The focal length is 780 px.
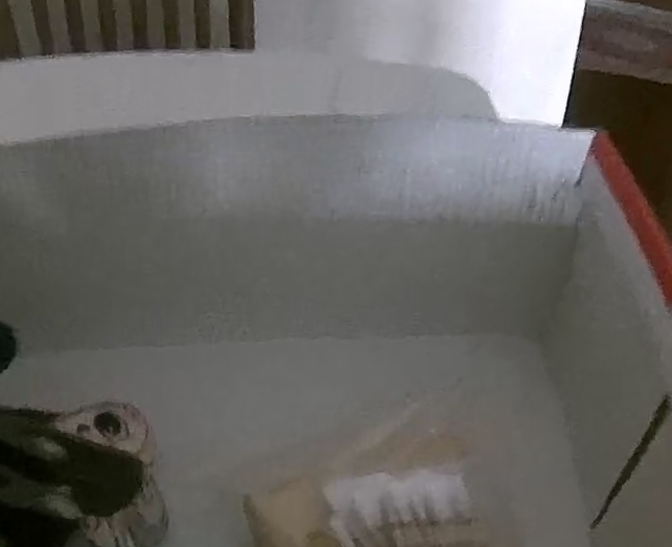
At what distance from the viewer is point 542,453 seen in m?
0.292

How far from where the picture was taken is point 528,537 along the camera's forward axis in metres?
0.263

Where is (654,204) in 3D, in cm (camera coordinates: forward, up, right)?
(178.7, 19.8, 77.0)

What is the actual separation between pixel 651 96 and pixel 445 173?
221.6 cm

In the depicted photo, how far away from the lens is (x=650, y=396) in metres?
0.225

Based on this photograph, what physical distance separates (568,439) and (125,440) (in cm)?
17.2

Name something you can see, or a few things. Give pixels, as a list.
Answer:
- toy [119, 430]

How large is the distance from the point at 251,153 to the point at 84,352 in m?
0.120

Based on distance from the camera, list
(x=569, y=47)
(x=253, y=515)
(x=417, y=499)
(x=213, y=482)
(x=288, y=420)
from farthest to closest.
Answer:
(x=569, y=47)
(x=288, y=420)
(x=213, y=482)
(x=253, y=515)
(x=417, y=499)

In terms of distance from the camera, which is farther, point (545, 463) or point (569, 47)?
point (569, 47)

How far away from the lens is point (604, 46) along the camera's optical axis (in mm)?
2395

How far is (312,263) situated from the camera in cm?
30.7

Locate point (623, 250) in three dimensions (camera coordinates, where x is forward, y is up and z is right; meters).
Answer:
(0.249, 0.011, 0.095)

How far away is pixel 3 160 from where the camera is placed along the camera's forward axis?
26.1 centimetres

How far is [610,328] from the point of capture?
26.0 centimetres

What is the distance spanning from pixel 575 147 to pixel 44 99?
0.373m

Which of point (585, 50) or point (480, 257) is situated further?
point (585, 50)

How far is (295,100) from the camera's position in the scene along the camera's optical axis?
1.631ft
